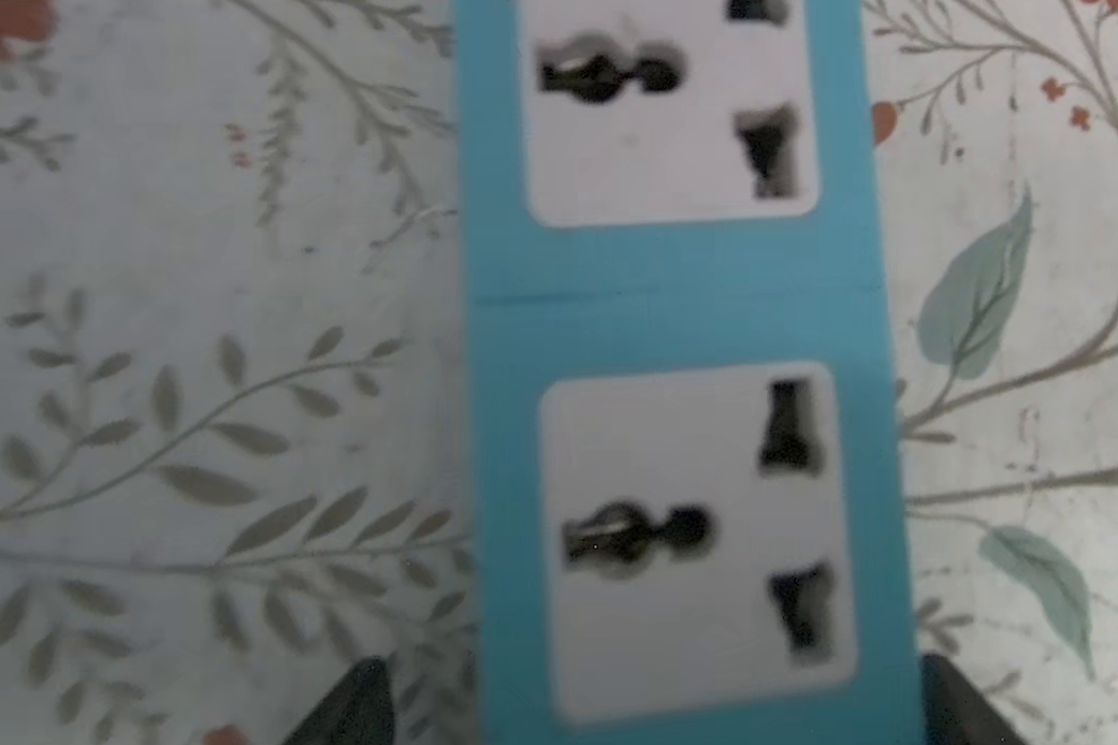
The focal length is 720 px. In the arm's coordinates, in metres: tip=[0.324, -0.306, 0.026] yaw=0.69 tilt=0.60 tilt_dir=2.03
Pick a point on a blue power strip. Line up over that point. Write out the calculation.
Blue power strip: pixel (687, 312)
Going straight down, the gripper lands at: (642, 705)
Gap right in the image ~ 0.001 m
Gap up in the image ~ 0.046 m
Image right, in the arm's axes = (cos(yaw), sin(yaw)) = (cos(0.69), sin(0.69)) = (0.771, 0.637)
Image up, in the arm's axes = (-sin(yaw), cos(yaw)) = (-0.637, 0.771)
Move = gap right * image right + gap up * image up = 0.001 * (0.771, 0.637) + 0.046 * (-0.637, 0.771) = (-0.029, 0.036) m
New position = tip + move = (0.324, -0.306) + (-0.029, 0.036) = (0.295, -0.270) m
Distance to move = sqrt((-0.029)**2 + 0.036**2) = 0.046 m
Lined up already (within 0.02 m)? 0.046 >= 0.02, so no
